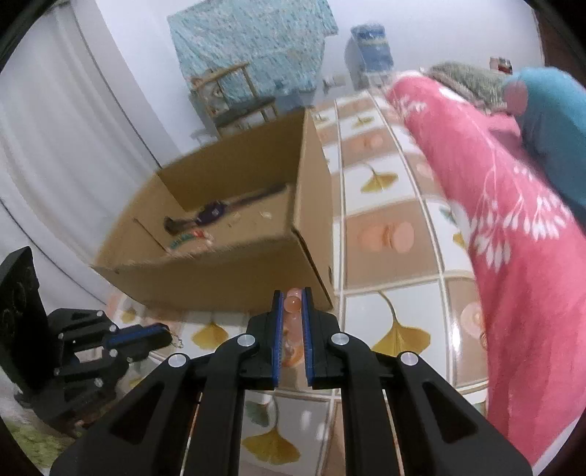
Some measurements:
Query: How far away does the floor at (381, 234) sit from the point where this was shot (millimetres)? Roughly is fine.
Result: 223
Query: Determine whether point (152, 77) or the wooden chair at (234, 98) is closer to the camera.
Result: point (152, 77)
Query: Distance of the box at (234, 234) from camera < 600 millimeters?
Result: yes
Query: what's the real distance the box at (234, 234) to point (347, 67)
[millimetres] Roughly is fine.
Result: 1781
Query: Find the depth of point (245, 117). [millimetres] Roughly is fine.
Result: 1156
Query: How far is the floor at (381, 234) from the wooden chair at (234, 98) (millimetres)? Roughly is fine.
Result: 1930
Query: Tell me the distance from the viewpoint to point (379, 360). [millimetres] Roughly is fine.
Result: 70
